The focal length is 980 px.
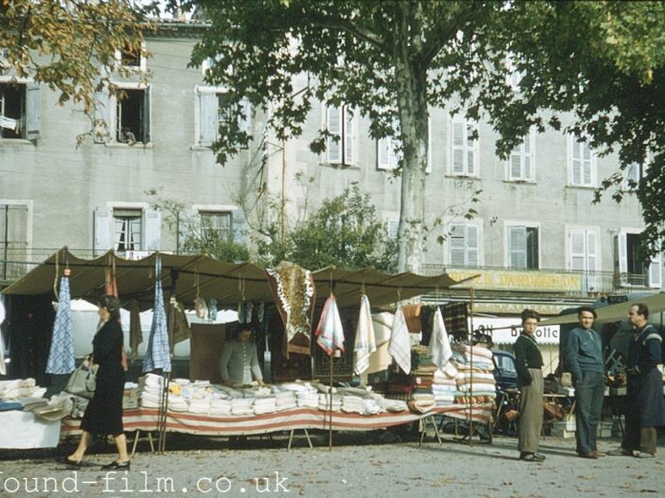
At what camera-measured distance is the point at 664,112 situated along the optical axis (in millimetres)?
17528

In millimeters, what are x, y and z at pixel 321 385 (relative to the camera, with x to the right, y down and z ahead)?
(-141, 1684, 12078)

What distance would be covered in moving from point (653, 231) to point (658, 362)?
8430mm

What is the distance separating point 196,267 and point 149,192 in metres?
15.6

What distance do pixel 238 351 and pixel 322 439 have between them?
62.8 inches

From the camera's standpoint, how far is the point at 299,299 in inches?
451

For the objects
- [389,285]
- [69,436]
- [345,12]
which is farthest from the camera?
[345,12]

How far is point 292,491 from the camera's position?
27.3 ft

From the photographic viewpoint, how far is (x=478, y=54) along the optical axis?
58.0 ft

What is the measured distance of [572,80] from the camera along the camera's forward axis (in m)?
16.2

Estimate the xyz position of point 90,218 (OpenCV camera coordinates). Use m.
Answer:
(-6.45, -0.82, 26.18)

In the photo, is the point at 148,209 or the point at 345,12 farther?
the point at 148,209

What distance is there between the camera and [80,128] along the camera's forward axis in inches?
1037

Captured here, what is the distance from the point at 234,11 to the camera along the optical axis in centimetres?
1544

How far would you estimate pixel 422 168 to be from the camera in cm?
1555

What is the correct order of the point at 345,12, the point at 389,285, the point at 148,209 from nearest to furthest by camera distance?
1. the point at 389,285
2. the point at 345,12
3. the point at 148,209

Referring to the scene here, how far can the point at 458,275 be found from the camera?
28.5m

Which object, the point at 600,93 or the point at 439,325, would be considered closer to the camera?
the point at 439,325

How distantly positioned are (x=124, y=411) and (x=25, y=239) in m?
16.1

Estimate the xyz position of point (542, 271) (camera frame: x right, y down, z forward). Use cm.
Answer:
(626, 69, 2934)

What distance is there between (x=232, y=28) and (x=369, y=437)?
734cm

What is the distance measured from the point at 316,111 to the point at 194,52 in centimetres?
1152

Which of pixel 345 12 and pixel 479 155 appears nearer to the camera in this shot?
pixel 345 12
